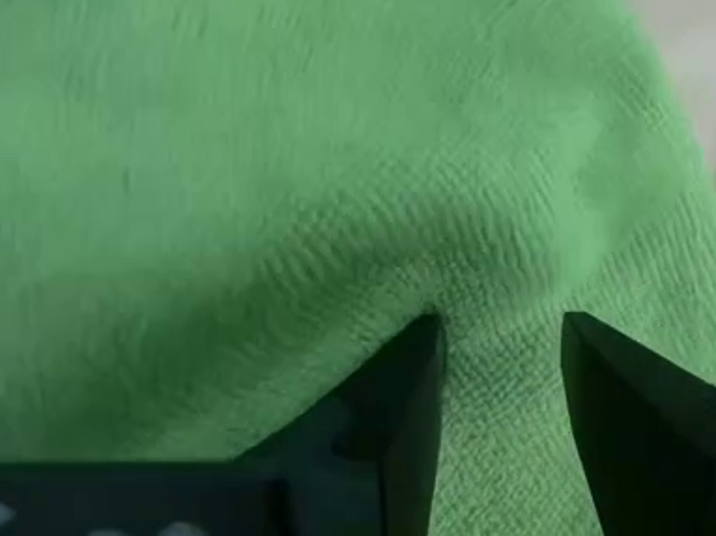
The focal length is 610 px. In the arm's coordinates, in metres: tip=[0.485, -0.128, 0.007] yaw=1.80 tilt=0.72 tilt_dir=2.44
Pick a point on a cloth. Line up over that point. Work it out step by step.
Cloth: at (490, 297)
Spot straight below the gripper: (490, 340)
Gap right in the picture ~ 0.000 m
Gap up in the picture ~ 0.008 m
Picture right, in the arm's axes = (cos(yaw), sin(yaw)) = (cos(1.80), sin(1.80)) = (-0.227, 0.974)
Picture up, in the arm's axes = (-sin(yaw), cos(yaw)) = (-0.974, -0.227)
Move = gap right * picture right + gap up * picture up = 0.000 * (-0.227, 0.974) + 0.008 * (-0.974, -0.227) = (-0.008, -0.002) m
New position = tip + move = (0.485, -0.128) + (-0.008, -0.002) = (0.477, -0.130) m
Distance to move = sqrt((-0.008)**2 + (-0.002)**2) = 0.008 m
Lined up before moving (within 0.02 m)? 0.008 < 0.02, so yes
